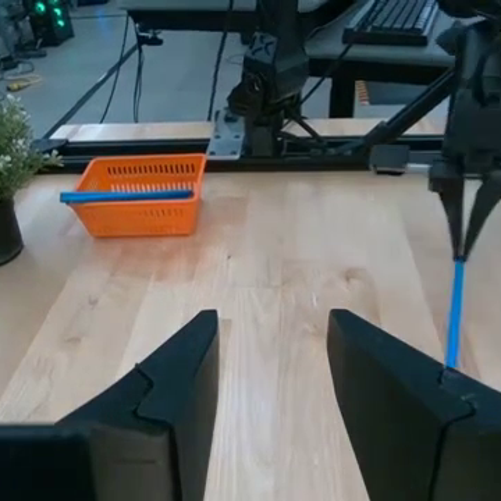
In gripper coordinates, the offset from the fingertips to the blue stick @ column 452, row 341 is 17.7 cm to the right, 14.8 cm down and 24.3 cm forward.
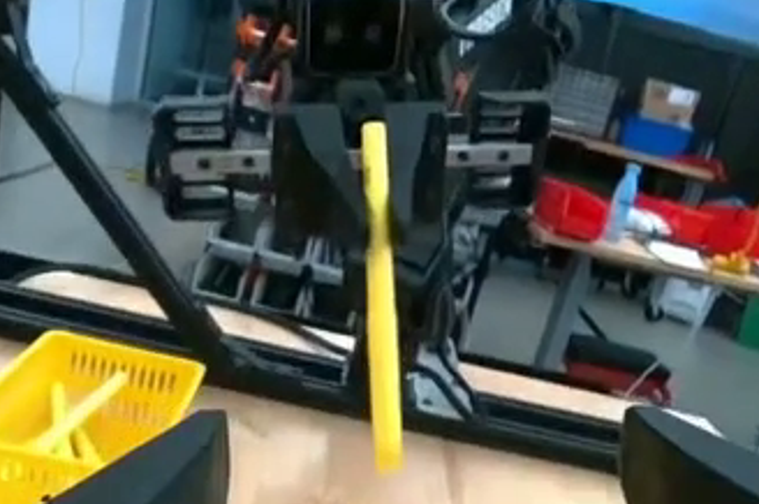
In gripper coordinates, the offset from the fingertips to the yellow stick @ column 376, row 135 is 0.1 cm to the left, 1.4 cm up and 22.6 cm forward.
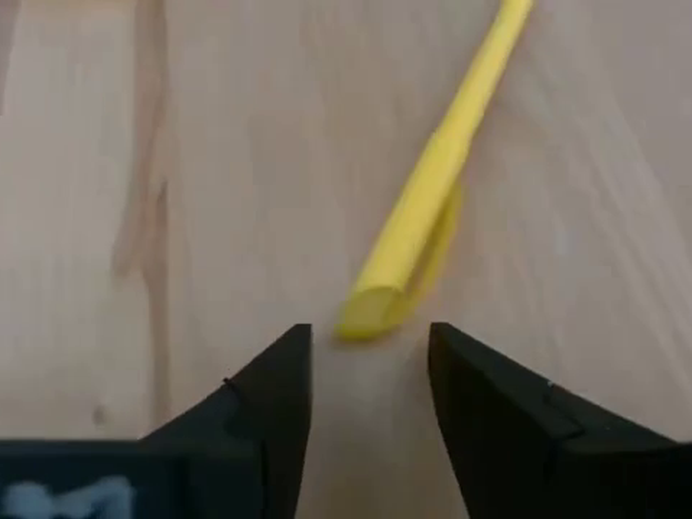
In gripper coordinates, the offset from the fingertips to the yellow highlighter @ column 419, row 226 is 1.3 cm to the right, 2.3 cm up and 1.8 cm forward.
